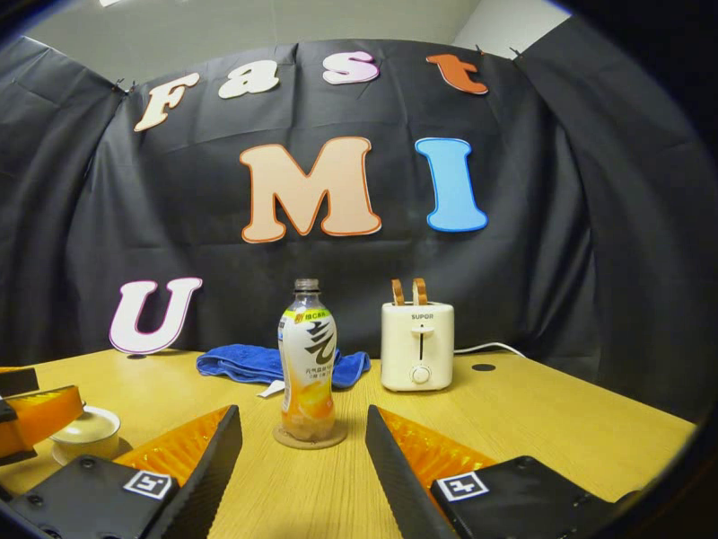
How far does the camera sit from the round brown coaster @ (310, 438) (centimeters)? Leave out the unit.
29.4
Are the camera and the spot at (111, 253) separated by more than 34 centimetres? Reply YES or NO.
YES
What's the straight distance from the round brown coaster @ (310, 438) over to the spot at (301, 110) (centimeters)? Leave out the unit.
96.0
